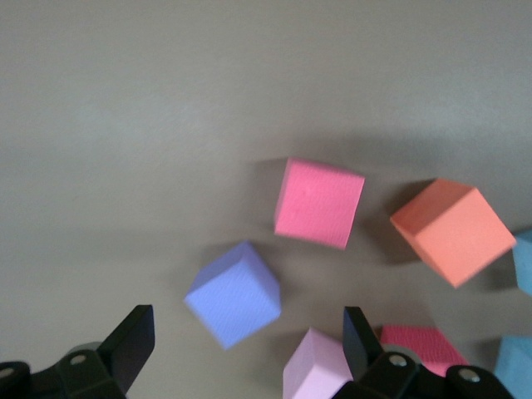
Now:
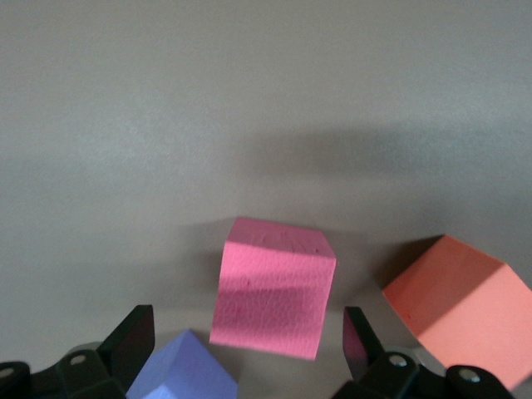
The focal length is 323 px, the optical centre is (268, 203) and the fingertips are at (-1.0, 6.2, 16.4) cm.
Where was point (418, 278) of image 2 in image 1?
[416, 205]
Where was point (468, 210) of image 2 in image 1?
[456, 161]
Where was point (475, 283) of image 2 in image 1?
[454, 202]
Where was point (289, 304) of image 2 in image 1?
[331, 208]
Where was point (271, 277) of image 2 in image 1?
[320, 188]
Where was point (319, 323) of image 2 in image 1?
[350, 223]
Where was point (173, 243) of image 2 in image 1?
[240, 173]
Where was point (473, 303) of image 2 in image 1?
[452, 215]
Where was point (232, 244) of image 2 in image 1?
[295, 166]
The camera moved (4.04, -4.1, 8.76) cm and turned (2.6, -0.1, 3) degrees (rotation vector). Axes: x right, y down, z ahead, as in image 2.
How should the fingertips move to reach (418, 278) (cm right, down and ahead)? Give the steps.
In image 1: (416, 205)
Lens distortion: small
With the camera's turn undone = (416, 205) rotated by (-2.6, 0.1, -3) degrees = (417, 212)
Shift in y = 212 - 278 = -66 px
Pixels from centre = 212 - 203 = 9 px
Depth = (focal length · move down - pixels from centre · move ahead) / shift = (323 · (-4.1) - 9 · 8.76) / (-66) = (-1324.3 - 78.84) / (-66) = -1403.14 / (-66) = 21.3 cm
Right of the camera = (x - centre x) · depth / focal length = (418 - 268) · 21.3 / 323 = 9.9 cm
Down from the camera = (y - centre y) · depth / focal length = (278 - 203) · 21.3 / 323 = 4.9 cm
From the fingertips = (right, down, depth) - fingertips = (9.9, 4.9, 21.3) - (-1.0, 6.2, 16.4) = (10.9, -1.3, 4.9) cm
Between the fingers? no
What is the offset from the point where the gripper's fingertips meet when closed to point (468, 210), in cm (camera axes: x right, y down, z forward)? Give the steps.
In image 1: (456, 161)
Lens distortion: small
With the camera's turn undone = (456, 161) rotated by (-2.6, 0.1, -3) degrees = (454, 166)
Shift in y = 166 - 210 = -44 px
Pixels from centre = 166 - 203 = -37 px
Depth = (focal length · move down - pixels from centre · move ahead) / shift = (323 · (-4.1) - (-37) · 8.76) / (-44) = (-1324.3 - (-324.12)) / (-44) = -1000.18 / (-44) = 22.7 cm
Right of the camera = (x - centre x) · depth / focal length = (468 - 268) · 22.7 / 323 = 14.1 cm
Down from the camera = (y - centre y) · depth / focal length = (210 - 203) · 22.7 / 323 = 0.5 cm
From the fingertips = (right, down, depth) - fingertips = (14.1, 0.5, 22.7) - (-1.0, 6.2, 16.4) = (15.1, -5.7, 6.3) cm
Between the fingers? no
